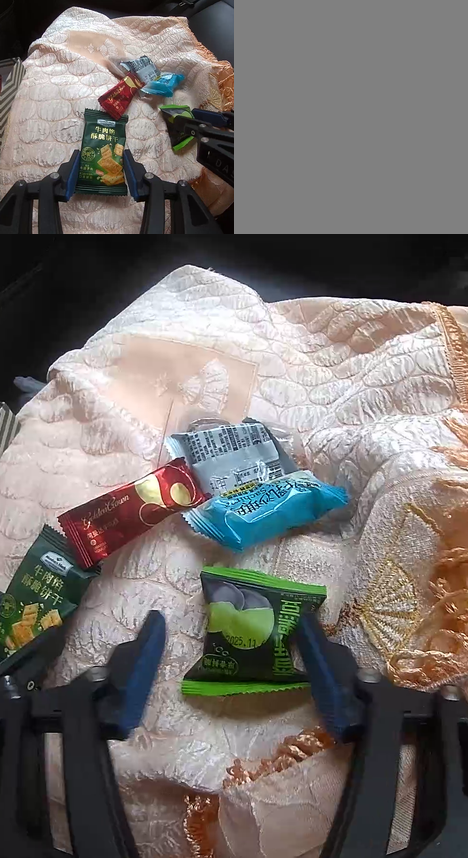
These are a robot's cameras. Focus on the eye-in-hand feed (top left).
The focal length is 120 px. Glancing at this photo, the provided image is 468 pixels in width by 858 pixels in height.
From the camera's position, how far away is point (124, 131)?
0.13m

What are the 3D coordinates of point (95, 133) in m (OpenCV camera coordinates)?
(-0.022, 0.016, 0.122)

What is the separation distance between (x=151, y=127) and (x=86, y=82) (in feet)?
0.37

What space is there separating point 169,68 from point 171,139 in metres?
0.14

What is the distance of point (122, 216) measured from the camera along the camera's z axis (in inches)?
3.98

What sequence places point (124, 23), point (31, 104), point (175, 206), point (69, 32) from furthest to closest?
1. point (124, 23)
2. point (69, 32)
3. point (31, 104)
4. point (175, 206)

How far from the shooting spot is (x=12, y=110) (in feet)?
0.40

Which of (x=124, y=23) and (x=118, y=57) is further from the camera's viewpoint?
(x=124, y=23)

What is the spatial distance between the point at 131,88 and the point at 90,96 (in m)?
0.06

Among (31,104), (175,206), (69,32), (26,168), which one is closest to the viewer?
(175,206)

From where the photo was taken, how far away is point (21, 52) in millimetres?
406

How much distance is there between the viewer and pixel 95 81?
17.2 cm

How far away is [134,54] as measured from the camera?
268 mm

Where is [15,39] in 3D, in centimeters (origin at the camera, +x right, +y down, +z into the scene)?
(-44.3, -36.8, 30.8)

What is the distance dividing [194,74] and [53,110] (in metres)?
0.22

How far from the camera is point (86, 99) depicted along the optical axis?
0.498ft

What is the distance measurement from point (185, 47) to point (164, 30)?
3.45 inches

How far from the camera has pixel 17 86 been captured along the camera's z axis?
0.449 feet

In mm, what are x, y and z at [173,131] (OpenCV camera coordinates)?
(77, 18, 147)

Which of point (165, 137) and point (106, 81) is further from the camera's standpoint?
point (106, 81)

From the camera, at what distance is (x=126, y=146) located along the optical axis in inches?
5.46

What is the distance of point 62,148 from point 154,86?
14.6 cm

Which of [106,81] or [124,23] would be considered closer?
[106,81]
